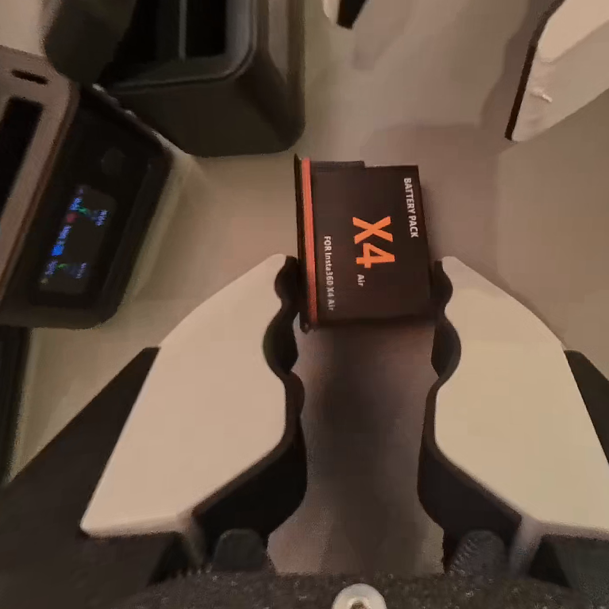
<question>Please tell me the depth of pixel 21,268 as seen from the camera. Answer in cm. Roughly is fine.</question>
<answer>About 14 centimeters.</answer>
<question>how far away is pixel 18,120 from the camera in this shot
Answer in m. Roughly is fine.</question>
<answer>About 0.14 meters.</answer>
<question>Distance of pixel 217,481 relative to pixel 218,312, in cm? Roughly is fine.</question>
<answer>About 4 centimeters.</answer>
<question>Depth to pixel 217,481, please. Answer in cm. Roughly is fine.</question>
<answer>About 7 centimeters.</answer>
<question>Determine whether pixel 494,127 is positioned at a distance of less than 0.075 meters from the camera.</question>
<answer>No.</answer>
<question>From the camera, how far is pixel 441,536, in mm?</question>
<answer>About 144 millimeters.</answer>
